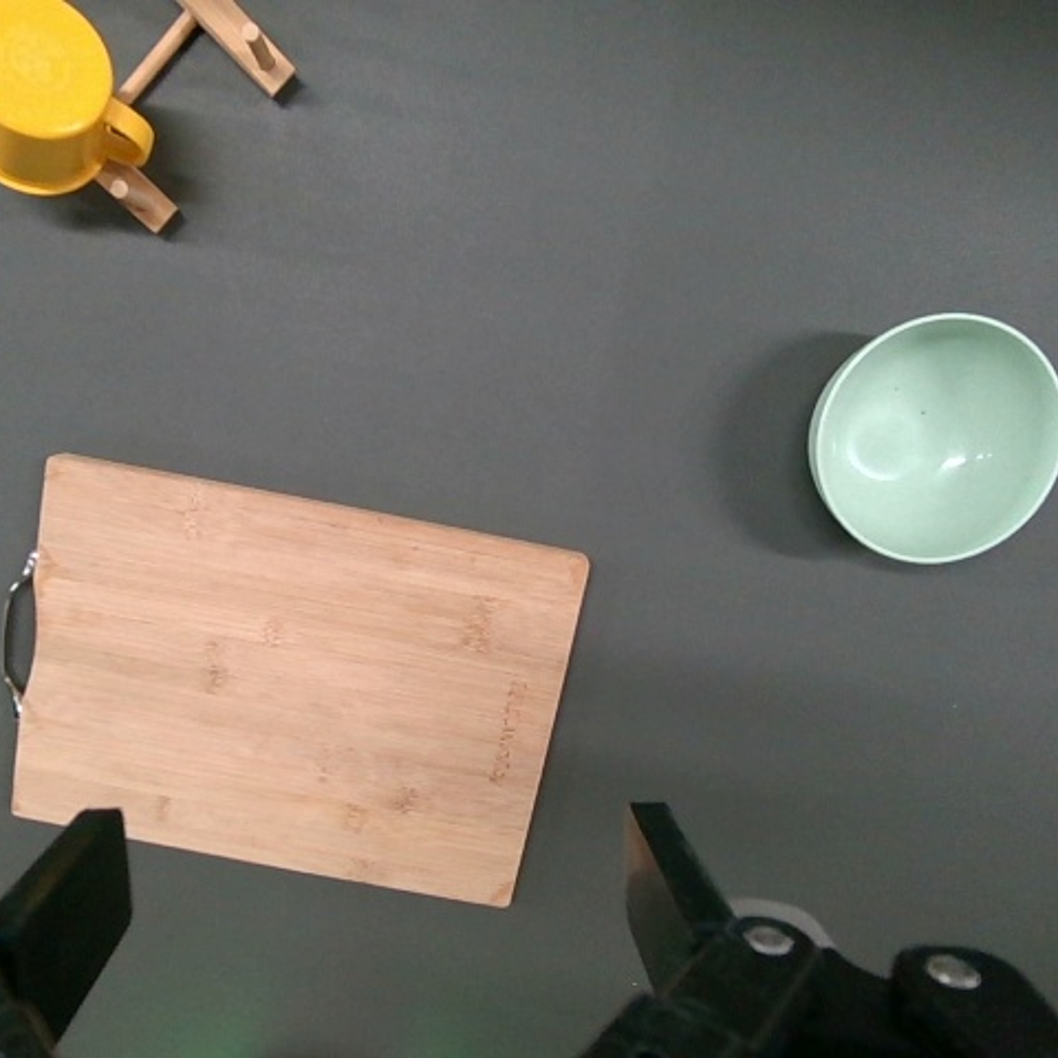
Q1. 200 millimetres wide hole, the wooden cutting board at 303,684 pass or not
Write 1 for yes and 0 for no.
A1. 0

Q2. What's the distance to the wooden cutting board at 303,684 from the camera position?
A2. The depth is 530 millimetres.

